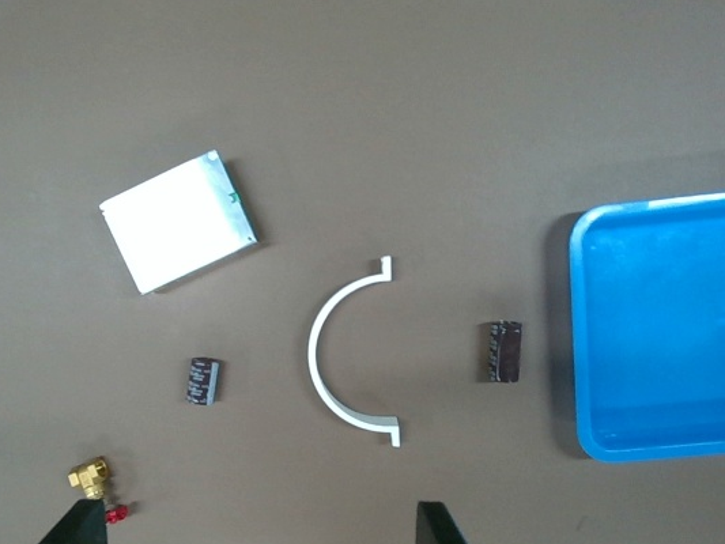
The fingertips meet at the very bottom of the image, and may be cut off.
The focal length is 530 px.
Query: how much to nudge the hand left or right for the white curved bracket at x=376, y=423
A rough figure will do.
Result: right by 10 cm
